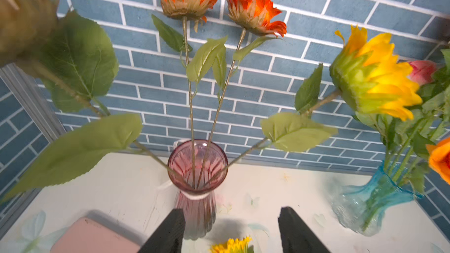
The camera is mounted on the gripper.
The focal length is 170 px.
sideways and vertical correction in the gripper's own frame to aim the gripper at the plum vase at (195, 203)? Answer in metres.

left 0.063 metres; down 0.174 metres

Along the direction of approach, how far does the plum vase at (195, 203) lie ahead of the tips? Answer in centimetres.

about 13.5 centimetres

